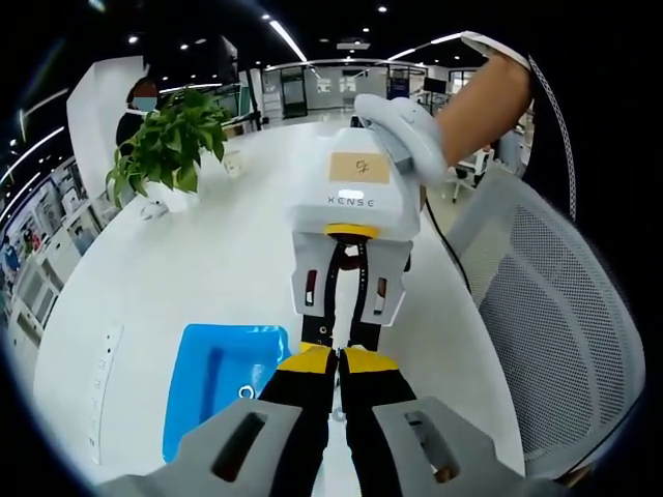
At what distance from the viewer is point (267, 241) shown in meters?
0.378

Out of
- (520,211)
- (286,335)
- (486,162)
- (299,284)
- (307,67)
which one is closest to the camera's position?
(299,284)

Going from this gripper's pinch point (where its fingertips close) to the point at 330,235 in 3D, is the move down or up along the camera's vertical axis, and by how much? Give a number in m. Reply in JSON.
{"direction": "up", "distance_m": 0.066}

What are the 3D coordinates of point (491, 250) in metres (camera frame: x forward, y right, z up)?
(0.281, 0.244, 0.000)

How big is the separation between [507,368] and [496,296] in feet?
0.366

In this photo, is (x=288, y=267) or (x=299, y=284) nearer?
(x=299, y=284)

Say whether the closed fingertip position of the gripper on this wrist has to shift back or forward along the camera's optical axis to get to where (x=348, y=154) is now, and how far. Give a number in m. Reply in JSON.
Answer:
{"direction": "back", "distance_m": 0.021}

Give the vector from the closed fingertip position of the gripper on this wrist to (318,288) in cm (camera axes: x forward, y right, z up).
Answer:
(4.3, -1.6, 3.0)

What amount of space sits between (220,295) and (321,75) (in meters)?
6.477

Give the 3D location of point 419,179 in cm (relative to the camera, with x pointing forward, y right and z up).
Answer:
(10.6, 4.4, 3.7)

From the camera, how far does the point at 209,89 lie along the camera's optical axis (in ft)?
12.820

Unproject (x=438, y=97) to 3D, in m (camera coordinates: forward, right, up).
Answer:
(3.650, 2.317, 3.427)

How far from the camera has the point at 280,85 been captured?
4.790m

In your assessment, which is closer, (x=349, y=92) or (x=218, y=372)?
(x=218, y=372)

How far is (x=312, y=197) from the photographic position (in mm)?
94

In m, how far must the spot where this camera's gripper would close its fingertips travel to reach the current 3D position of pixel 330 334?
0.045

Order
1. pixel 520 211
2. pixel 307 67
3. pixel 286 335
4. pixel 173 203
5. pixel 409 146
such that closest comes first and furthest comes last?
1. pixel 409 146
2. pixel 286 335
3. pixel 520 211
4. pixel 173 203
5. pixel 307 67

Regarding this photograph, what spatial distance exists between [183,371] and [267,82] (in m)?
6.957

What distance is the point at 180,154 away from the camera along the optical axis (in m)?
0.385

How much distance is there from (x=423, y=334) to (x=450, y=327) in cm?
3.8

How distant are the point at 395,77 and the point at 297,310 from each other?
6.129m

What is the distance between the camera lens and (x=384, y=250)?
15.0 centimetres

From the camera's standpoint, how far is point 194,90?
362 millimetres

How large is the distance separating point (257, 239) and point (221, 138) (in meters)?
0.319

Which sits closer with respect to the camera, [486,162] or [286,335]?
[286,335]

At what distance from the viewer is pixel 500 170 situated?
24.5 centimetres

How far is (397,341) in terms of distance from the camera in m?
0.228
